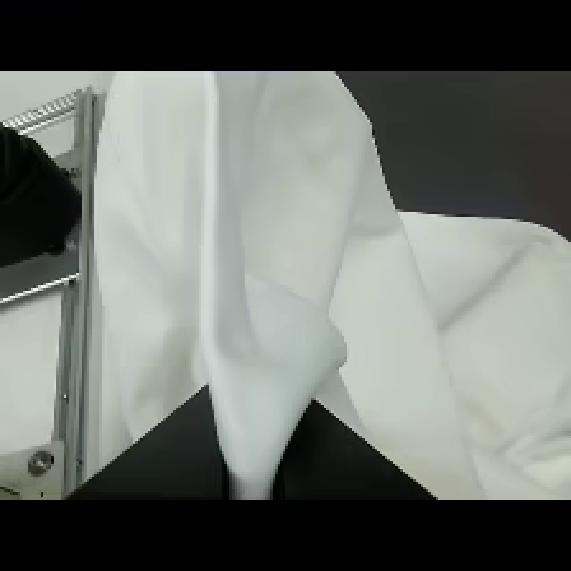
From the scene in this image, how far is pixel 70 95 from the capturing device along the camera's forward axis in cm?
75.2

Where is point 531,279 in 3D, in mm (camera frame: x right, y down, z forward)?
(199, -25, 411)

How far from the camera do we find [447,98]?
520 mm

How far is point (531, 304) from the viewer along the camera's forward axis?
0.403 m

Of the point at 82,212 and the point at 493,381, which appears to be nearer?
the point at 493,381

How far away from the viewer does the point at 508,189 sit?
45.2 cm

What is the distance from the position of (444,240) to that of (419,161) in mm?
84

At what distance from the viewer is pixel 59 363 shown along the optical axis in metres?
0.522

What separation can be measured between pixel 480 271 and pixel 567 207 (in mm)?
76

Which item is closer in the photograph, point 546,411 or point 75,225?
point 546,411

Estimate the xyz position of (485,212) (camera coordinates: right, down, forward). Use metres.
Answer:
(0.183, -0.079, 0.451)

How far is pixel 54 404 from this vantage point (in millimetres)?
502

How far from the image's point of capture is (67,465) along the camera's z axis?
46.3 cm

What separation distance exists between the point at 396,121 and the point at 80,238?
1.066 feet

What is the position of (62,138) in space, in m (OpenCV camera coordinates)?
(-0.226, -0.216, 0.716)

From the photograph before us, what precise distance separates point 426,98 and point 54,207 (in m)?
0.366

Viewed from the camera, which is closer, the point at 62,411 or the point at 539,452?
the point at 539,452

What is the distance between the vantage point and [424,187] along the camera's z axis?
0.483m

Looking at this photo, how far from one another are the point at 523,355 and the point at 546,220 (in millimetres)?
109

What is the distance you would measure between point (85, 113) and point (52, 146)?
57mm

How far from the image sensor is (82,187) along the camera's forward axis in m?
0.630
